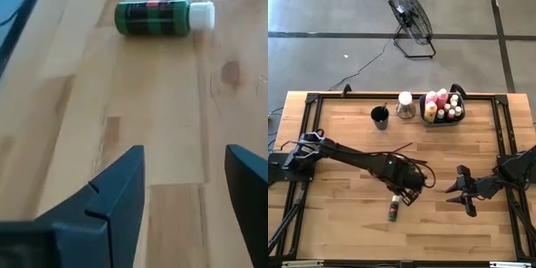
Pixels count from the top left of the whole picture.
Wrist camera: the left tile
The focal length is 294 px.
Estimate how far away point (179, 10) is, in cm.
28.0
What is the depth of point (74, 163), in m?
0.241
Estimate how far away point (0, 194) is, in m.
0.237
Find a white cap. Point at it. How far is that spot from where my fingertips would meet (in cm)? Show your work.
Where the fingertips would meet: pixel (190, 154), depth ≈ 10.9 cm
White cap: pixel (202, 16), depth ≈ 27.8 cm
Ahead = object depth − fingertip depth = 27.8 − 10.9 = 16.9 cm
Right of the fingertips ≈ 2.7 cm
Down from the fingertips ≈ -10.2 cm
Distance = √(ahead² + right² + down²) = √(16.9² + 2.7² + (-10.2)²) = 19.9 cm
